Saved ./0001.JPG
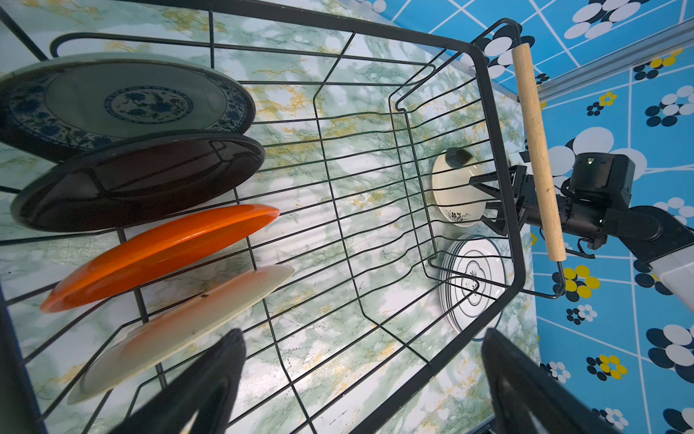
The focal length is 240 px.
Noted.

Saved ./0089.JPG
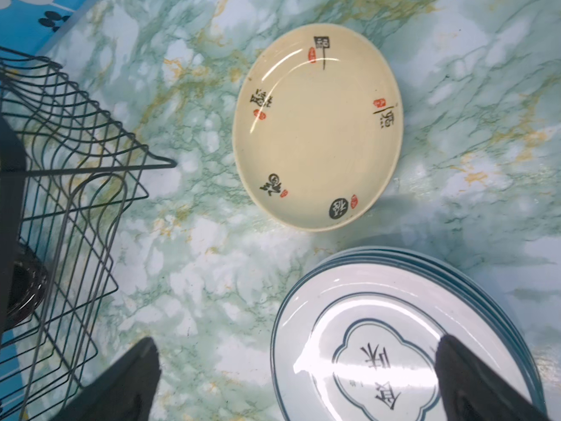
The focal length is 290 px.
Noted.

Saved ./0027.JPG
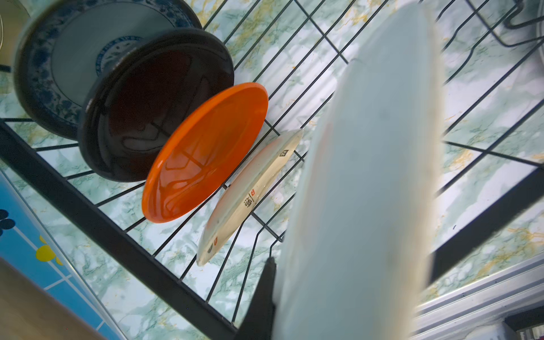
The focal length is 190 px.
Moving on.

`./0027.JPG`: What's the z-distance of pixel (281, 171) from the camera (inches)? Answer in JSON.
{"estimate_in": 10.7}
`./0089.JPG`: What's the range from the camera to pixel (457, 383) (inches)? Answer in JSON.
{"estimate_in": 3.0}
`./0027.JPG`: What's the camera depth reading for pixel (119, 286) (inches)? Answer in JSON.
{"estimate_in": 12.5}
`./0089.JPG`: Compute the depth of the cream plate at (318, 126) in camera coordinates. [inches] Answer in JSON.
{"estimate_in": 9.3}
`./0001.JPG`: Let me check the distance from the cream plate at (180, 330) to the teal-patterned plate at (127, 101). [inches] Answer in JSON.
{"estimate_in": 6.1}
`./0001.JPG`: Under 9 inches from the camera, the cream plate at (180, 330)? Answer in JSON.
{"estimate": true}
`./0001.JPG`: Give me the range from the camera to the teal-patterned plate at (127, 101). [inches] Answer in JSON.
{"estimate_in": 6.9}
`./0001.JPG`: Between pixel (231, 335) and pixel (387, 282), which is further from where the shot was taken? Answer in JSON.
{"estimate": "pixel (387, 282)"}
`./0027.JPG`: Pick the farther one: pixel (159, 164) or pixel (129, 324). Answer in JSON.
{"estimate": "pixel (129, 324)"}
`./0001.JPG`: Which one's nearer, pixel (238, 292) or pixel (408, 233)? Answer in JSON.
{"estimate": "pixel (238, 292)"}
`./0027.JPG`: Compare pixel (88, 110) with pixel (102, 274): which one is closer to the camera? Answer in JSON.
{"estimate": "pixel (88, 110)"}
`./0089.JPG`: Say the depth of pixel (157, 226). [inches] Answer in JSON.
{"estimate_in": 14.6}
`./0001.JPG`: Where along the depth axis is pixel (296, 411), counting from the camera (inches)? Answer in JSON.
{"estimate_in": 12.1}
